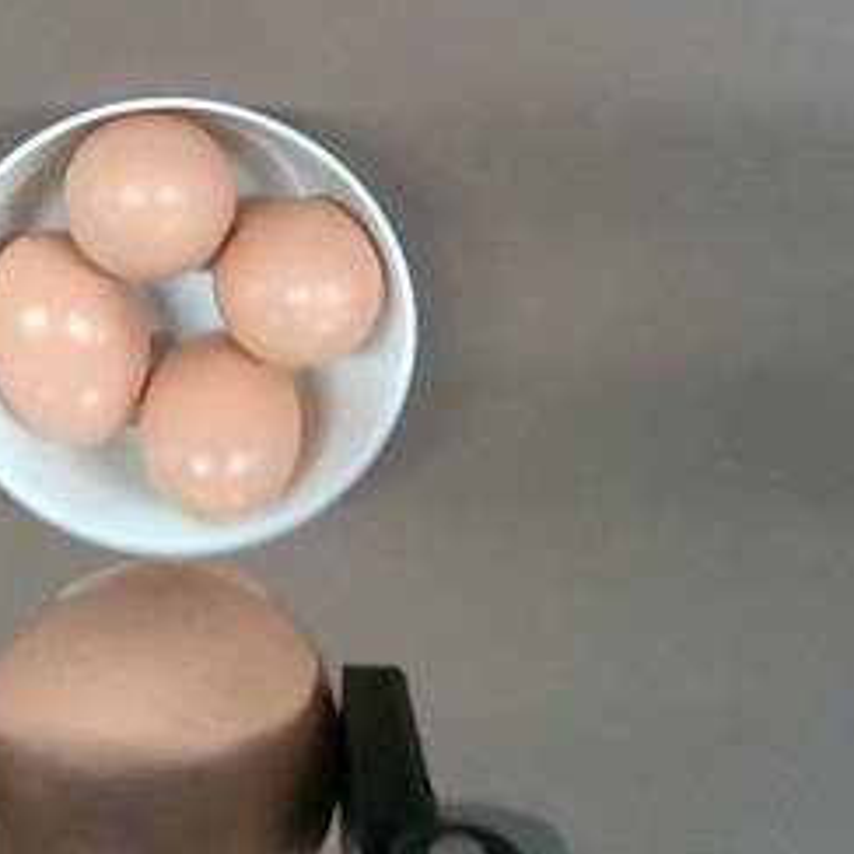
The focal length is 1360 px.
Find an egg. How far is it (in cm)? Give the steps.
Location: (64, 327)
Opposite edges: (7, 404), (110, 276)
Size in pixels = √((110 - 7)² + (404 - 276)²) = 164 px
Real size ≈ 4.2 cm
Depth = focal length · real size / size in pixels = 1360 · 4.2 / 164 = 34.8 cm
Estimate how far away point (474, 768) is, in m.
0.42
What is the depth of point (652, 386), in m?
0.38
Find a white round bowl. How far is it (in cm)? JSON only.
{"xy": [92, 495], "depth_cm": 35.0}
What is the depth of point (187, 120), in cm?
32.5
